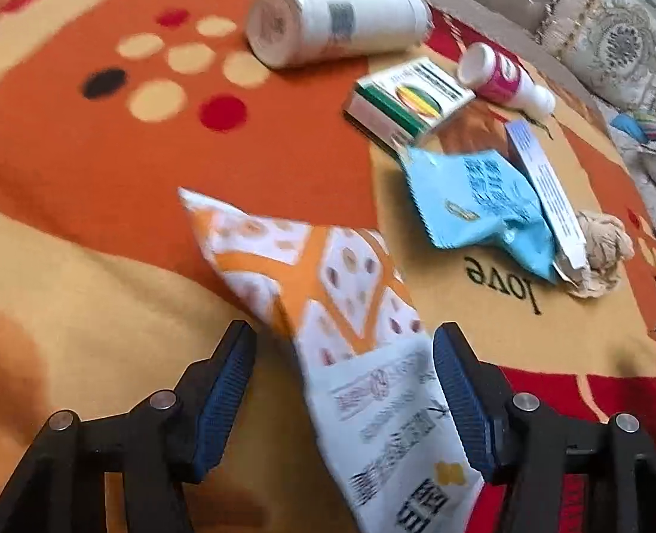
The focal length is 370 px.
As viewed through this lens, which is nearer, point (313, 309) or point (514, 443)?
point (514, 443)

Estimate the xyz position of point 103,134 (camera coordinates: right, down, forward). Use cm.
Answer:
(-11.6, -6.5, 15.5)

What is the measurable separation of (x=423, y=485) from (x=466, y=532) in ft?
0.188

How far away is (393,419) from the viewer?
0.346 ft

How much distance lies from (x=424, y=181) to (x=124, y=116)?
0.163m

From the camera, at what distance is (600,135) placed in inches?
17.05

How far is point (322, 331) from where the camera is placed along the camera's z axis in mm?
104

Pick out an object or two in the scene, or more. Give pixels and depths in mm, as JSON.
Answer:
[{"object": "orange-white snack bag", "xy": [349, 330], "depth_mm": 111}, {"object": "blanket", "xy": [50, 186], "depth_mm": 131}]

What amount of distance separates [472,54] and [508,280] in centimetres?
23.1

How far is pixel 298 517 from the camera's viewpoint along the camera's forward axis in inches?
4.17

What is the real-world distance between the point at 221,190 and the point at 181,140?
3.9 cm

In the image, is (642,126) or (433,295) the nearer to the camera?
(433,295)

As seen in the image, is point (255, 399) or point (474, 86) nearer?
point (255, 399)

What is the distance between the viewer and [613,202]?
0.320m

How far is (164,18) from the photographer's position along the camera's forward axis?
22.0 centimetres

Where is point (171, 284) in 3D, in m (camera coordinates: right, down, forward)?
(-0.060, 0.007, 0.132)

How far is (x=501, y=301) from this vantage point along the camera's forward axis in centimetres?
18.7

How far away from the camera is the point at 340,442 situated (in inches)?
3.63
